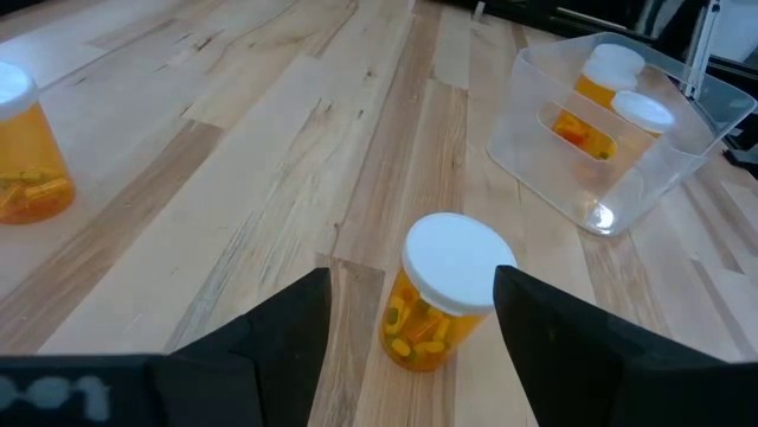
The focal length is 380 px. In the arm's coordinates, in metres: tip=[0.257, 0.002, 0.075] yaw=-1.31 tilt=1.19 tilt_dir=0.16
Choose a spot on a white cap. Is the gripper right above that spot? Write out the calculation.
White cap: pixel (456, 249)
Spot straight below the gripper: (357, 409)
Offset right in the picture ≈ 0.026 m
Offset up in the picture ≈ 0.038 m
Picture right, in the arm's axes = (cos(yaw), sin(yaw)) = (cos(-1.31), sin(-1.31)) = (0.258, -0.966)
Picture up, in the arm's axes = (-sin(yaw), cos(yaw)) = (0.966, 0.258)
Move = offset right · picture right + offset up · picture up = 0.026 · (0.258, -0.966) + 0.038 · (0.966, 0.258) = (0.043, -0.015) m
New position = tip + move = (0.257, 0.002) + (0.043, -0.015) = (0.300, -0.013) m
Distance to move = √(0.043² + (-0.015)²) = 0.046 m
Lined up (within 0.02 m)? 0.046 ≥ 0.02, so no
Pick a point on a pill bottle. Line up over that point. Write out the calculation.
Pill bottle: pixel (441, 303)
Spot straight below the gripper: (357, 409)
Offset right in the picture ≈ 0.019 m
Offset up in the picture ≈ 0.016 m
Picture right, in the arm's axes = (cos(yaw), sin(yaw)) = (cos(-1.31), sin(-1.31)) = (0.258, -0.966)
Picture up, in the arm's axes = (-sin(yaw), cos(yaw)) = (0.966, 0.258)
Move = offset right · picture right + offset up · picture up = 0.019 · (0.258, -0.966) + 0.016 · (0.966, 0.258) = (0.020, -0.014) m
New position = tip + move = (0.257, 0.002) + (0.020, -0.014) = (0.277, -0.012) m
Distance to move = √(0.020² + (-0.014)²) = 0.024 m
Lined up to begin with (within 0.02 m)? 0.024 ≥ 0.02, so no
